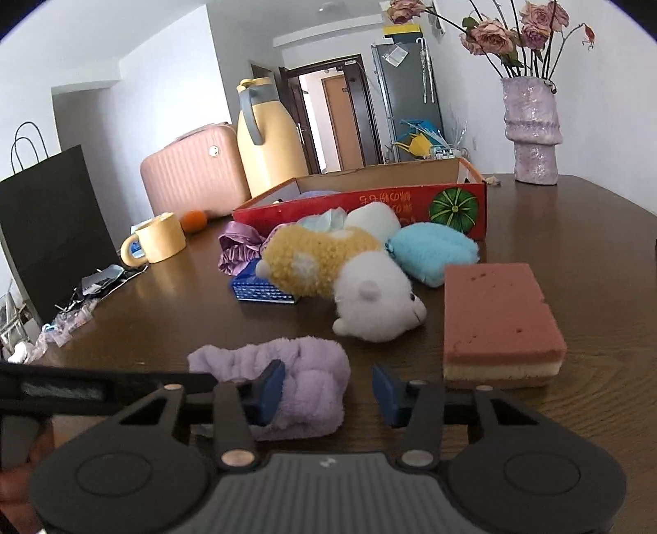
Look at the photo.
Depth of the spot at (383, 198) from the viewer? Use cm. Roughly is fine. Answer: Approximately 33 cm.
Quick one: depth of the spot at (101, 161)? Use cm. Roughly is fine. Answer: Approximately 290 cm.
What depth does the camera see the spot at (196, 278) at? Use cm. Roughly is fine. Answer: Approximately 41 cm.
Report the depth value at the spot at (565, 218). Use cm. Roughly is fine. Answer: Approximately 34 cm.
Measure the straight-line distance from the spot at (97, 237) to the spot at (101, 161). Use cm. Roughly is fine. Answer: Approximately 376 cm.
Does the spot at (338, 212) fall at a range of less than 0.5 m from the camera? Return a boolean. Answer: True
